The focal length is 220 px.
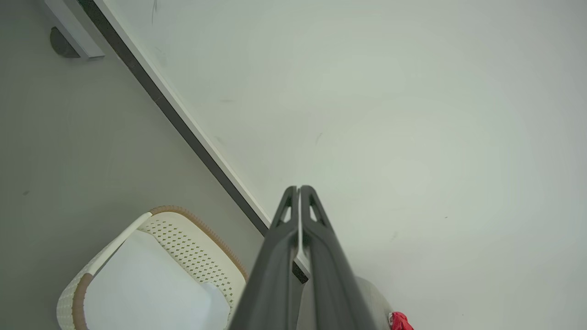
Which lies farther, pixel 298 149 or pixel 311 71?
pixel 298 149

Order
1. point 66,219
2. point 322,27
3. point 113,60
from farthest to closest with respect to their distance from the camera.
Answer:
point 113,60
point 322,27
point 66,219

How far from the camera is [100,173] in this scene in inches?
17.63

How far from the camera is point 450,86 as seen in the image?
495 millimetres

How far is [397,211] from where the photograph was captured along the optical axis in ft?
2.255

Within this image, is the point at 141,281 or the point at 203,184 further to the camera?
the point at 203,184

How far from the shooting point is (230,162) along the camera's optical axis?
70.0cm

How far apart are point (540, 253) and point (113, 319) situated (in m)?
1.120

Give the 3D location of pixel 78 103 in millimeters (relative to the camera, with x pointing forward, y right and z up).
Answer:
(454, -456, 150)

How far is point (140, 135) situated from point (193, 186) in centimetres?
18.7

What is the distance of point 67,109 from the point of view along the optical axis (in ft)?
1.421

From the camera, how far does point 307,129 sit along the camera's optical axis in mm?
604

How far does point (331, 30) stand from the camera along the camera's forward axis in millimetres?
480

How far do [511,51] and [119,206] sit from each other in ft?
2.893

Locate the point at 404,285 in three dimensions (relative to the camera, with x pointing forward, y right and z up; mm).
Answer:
(849, 431, -432)

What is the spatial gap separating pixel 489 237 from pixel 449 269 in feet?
0.591

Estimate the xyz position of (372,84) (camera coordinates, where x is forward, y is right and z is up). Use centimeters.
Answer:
(52.1, 18.6, 21.1)

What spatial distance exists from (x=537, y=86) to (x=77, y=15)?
1.070m

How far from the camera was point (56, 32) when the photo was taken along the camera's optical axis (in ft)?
1.400

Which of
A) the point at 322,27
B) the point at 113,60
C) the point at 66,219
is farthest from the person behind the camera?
the point at 113,60

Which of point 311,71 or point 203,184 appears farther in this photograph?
point 203,184

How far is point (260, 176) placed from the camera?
70.8 cm

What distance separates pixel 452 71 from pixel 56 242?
0.829 meters
